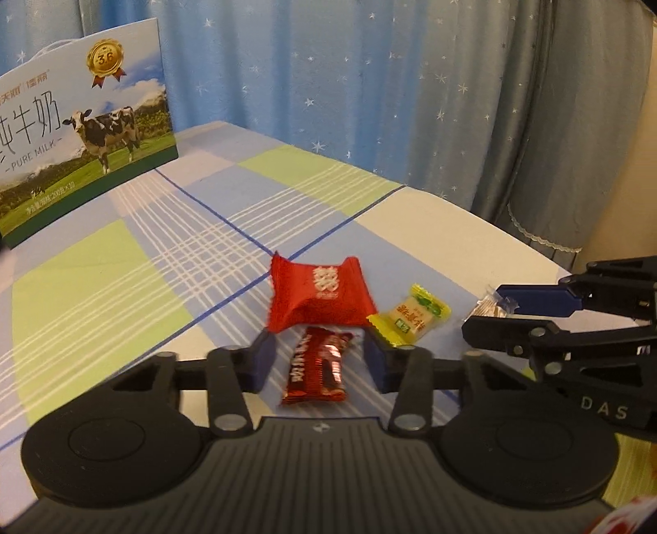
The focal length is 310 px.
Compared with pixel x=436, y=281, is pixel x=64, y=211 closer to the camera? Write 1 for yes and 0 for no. 0
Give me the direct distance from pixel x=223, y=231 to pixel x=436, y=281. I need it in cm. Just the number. 17
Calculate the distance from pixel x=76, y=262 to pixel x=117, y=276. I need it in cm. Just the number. 6
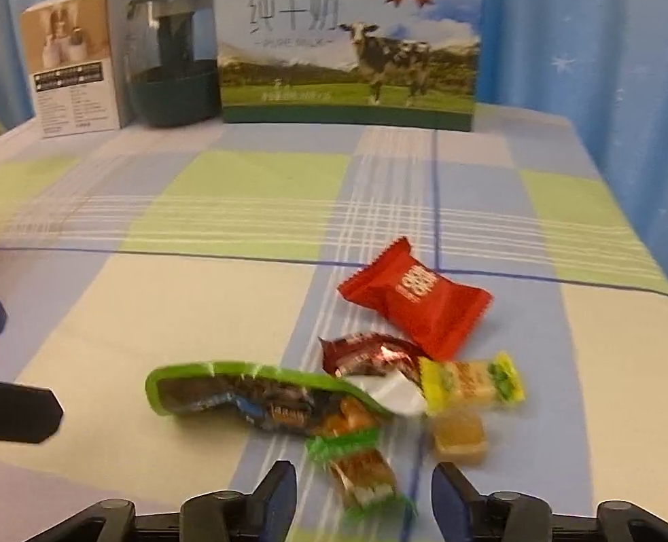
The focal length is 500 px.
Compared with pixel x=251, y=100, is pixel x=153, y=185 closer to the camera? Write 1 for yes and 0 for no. 1
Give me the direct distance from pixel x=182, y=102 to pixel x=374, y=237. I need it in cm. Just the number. 34
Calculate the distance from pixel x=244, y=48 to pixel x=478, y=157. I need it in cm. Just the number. 27
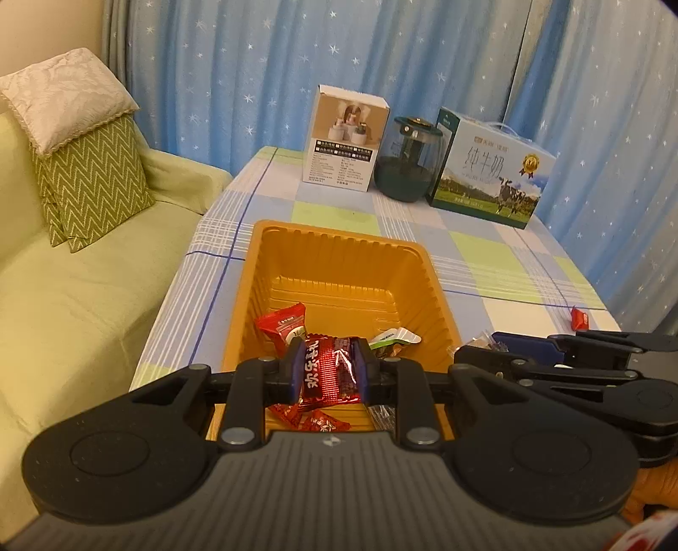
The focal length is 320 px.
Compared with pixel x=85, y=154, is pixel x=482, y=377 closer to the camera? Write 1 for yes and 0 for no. 1
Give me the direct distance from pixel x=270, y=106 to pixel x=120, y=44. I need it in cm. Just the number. 77
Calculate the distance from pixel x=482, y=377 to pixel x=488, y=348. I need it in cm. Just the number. 11
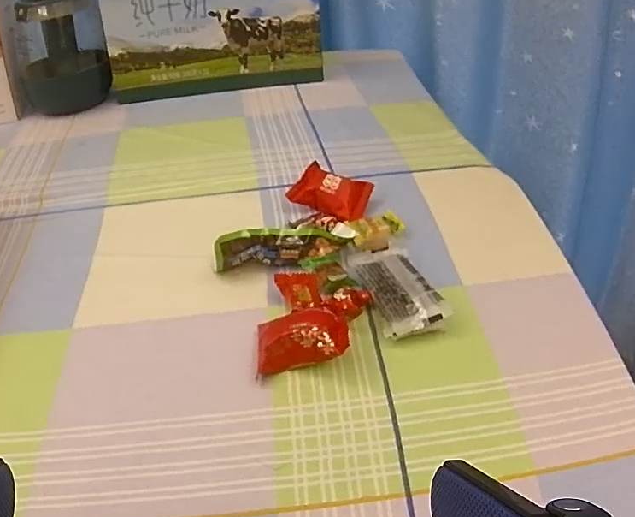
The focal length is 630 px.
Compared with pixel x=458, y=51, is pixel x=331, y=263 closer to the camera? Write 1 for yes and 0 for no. 1
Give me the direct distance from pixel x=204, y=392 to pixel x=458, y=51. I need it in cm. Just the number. 77
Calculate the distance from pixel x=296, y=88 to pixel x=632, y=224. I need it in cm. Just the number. 75
